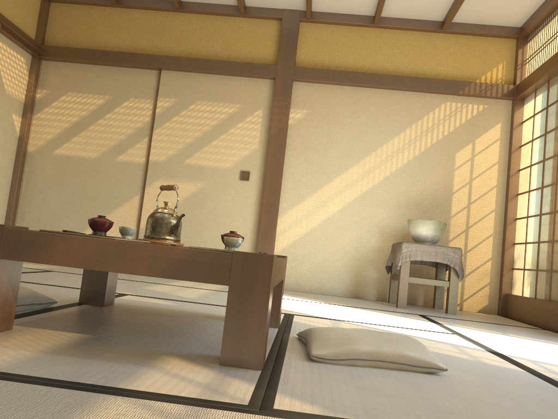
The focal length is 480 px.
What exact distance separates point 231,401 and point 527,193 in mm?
4401

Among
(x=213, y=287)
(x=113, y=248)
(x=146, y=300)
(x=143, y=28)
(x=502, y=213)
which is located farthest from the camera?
(x=143, y=28)

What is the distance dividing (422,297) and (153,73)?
148 inches

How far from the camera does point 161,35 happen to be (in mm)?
5365

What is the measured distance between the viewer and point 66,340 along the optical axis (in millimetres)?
1569

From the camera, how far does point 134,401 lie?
3.48 feet

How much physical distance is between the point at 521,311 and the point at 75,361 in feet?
13.8

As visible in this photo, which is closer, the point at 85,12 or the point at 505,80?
the point at 505,80

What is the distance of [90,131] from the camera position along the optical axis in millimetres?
5335

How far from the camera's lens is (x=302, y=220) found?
5.07 meters

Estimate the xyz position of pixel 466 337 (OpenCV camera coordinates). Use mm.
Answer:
(1085, 739, 2793)

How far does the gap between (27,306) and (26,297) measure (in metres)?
0.04

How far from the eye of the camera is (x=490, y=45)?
16.9 ft

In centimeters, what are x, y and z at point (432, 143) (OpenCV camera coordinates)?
(161, -69, 507)

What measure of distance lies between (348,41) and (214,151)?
1.88 m

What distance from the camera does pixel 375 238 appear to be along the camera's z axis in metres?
5.01

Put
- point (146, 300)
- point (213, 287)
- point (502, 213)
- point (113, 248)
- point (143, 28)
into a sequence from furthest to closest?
point (143, 28), point (502, 213), point (213, 287), point (146, 300), point (113, 248)

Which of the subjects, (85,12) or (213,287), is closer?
(213,287)

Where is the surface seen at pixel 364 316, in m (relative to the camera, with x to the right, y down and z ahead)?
(0.58, 0.73, 3.28)

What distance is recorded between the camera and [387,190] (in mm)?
5051

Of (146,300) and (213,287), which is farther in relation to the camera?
(213,287)

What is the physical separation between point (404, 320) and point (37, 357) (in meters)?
2.53

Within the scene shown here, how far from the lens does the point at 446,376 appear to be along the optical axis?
1.68m
